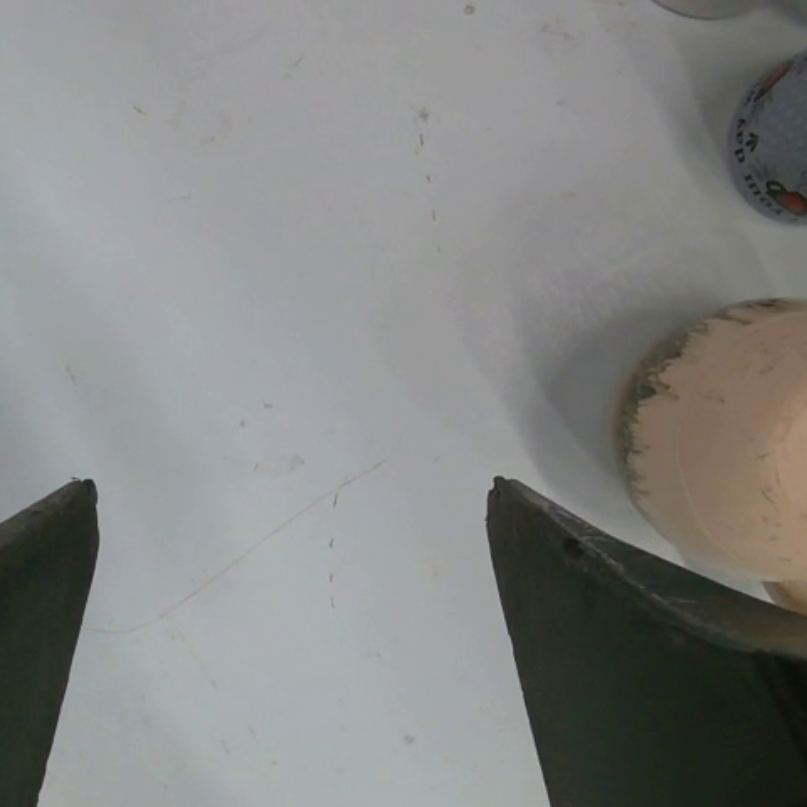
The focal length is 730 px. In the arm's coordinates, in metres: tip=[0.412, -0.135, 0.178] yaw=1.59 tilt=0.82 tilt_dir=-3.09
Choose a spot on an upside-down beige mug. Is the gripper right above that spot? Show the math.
Upside-down beige mug: pixel (787, 437)
Where the gripper would land: (311, 429)
Gap right in the picture ≈ 0.151 m
Gap up in the picture ≈ 0.004 m
Picture right, in the arm's axes = (cos(yaw), sin(yaw)) = (cos(1.59), sin(1.59)) = (-0.019, 1.000)
Picture up, in the arm's axes = (-sin(yaw), cos(yaw)) = (-1.000, -0.019)
Move = gap right * picture right + gap up * picture up = 0.151 * (-0.019, 1.000) + 0.004 * (-1.000, -0.019) = (-0.007, 0.151) m
New position = tip + move = (0.412, -0.135) + (-0.007, 0.151) = (0.405, 0.016) m
Length of the move = sqrt((-0.007)^2 + 0.151^2) = 0.151 m
Lined up (within 0.02 m)? 0.151 >= 0.02, so no
